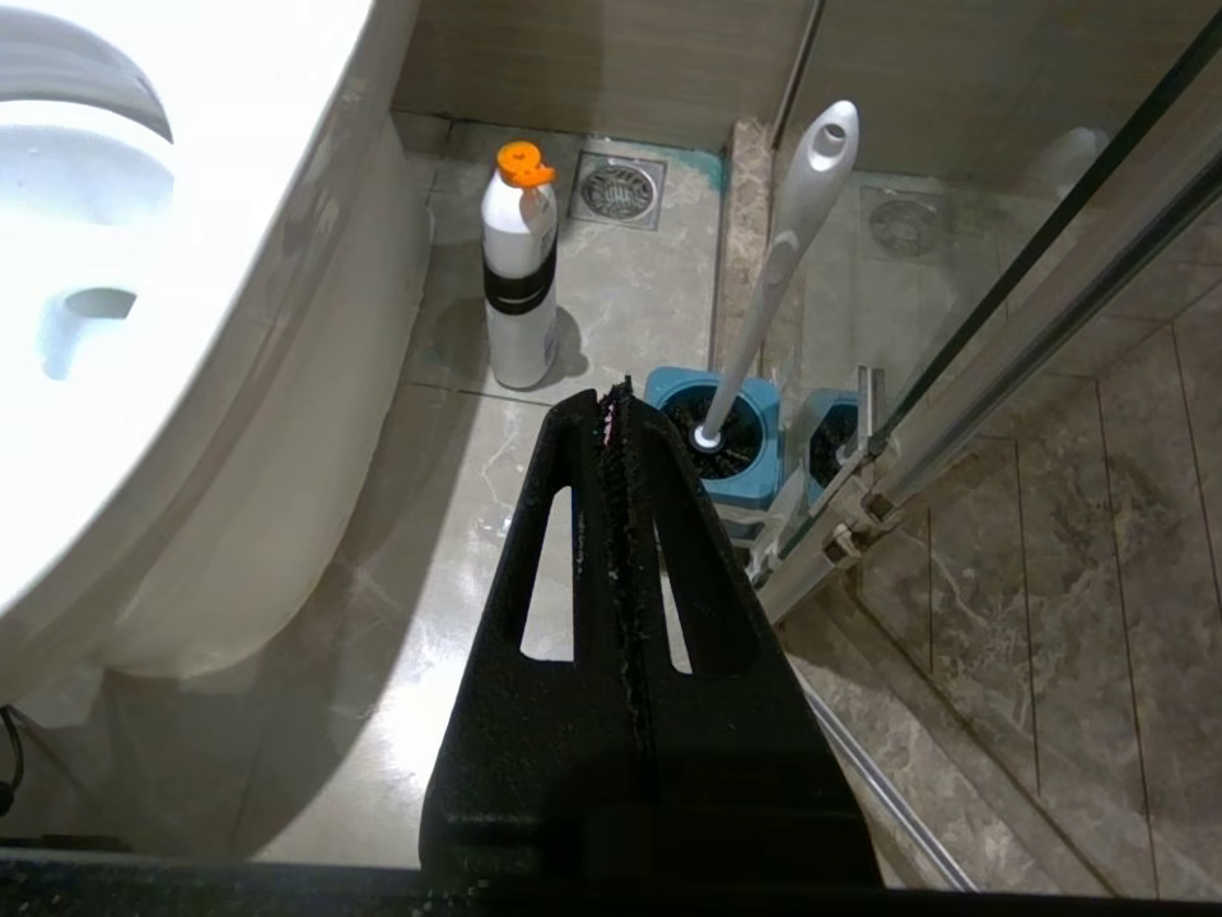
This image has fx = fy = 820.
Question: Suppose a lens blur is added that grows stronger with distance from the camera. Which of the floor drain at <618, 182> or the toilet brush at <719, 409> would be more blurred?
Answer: the floor drain

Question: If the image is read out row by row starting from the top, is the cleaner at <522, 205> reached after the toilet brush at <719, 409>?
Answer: no

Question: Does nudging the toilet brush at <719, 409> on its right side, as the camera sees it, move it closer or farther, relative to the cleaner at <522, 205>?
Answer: closer

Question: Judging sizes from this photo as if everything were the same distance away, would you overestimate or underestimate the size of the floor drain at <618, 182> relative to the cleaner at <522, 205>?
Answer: underestimate

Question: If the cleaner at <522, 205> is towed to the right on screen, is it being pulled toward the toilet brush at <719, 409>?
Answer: yes

